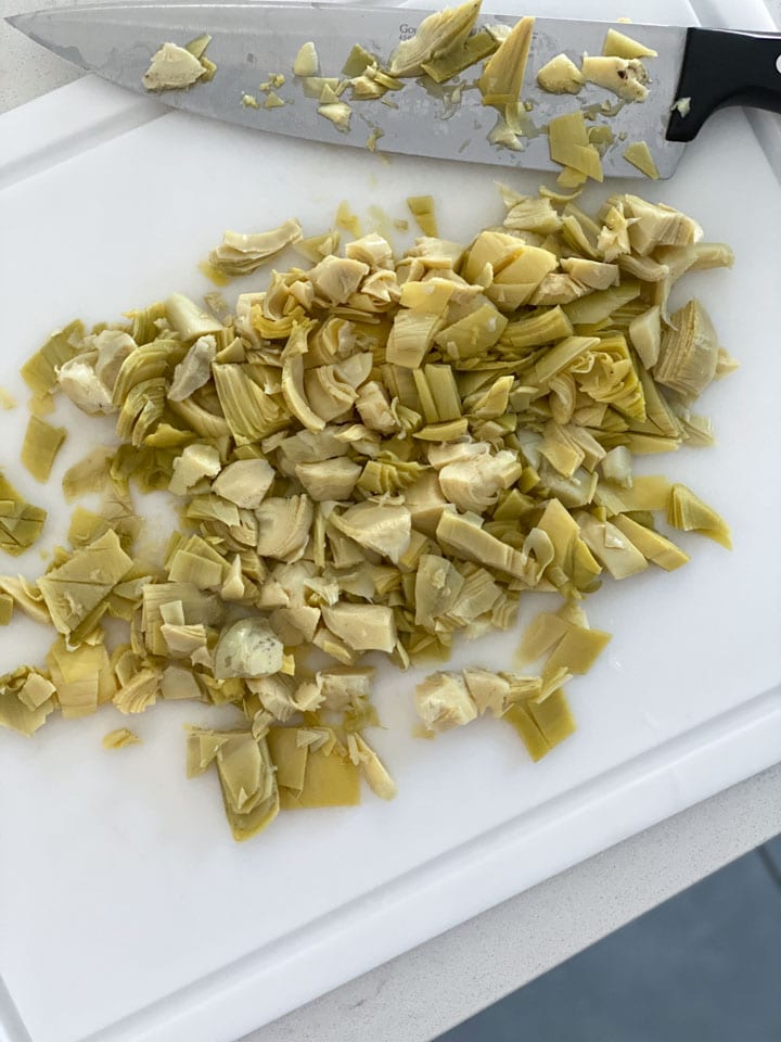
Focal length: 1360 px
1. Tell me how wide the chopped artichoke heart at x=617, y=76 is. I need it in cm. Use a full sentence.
A gripper closing on the chopped artichoke heart at x=617, y=76 needs an opening of about 1.0 centimeters.
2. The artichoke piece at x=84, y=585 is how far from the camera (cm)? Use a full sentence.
The camera is separated from the artichoke piece at x=84, y=585 by 39.8 centimeters.
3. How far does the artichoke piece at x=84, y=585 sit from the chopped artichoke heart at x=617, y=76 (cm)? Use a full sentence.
distance from the chopped artichoke heart at x=617, y=76 to the artichoke piece at x=84, y=585 is roughly 21.5 centimeters
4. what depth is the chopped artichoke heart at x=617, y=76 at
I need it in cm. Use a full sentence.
From the viewpoint of this photo, the chopped artichoke heart at x=617, y=76 is 39.7 centimeters away.
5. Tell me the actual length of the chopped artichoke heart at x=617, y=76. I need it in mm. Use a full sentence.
The true length of the chopped artichoke heart at x=617, y=76, not its pixel size, is 20 millimeters.
